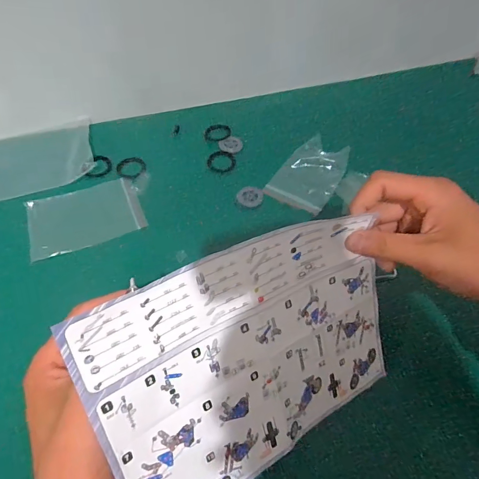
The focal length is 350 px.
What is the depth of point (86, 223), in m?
0.417
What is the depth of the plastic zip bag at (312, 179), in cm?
45.4
